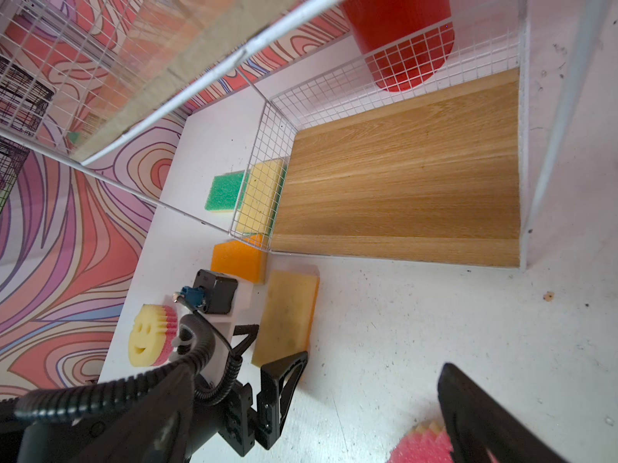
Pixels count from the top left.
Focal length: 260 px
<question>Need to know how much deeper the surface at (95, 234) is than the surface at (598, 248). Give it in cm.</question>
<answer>47.0 centimetres</answer>
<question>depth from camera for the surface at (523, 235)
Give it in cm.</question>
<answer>21.3 centimetres</answer>
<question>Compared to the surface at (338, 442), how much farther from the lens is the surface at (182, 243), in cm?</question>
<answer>30.7 centimetres</answer>
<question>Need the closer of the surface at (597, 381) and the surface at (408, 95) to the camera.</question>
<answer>the surface at (597, 381)</answer>
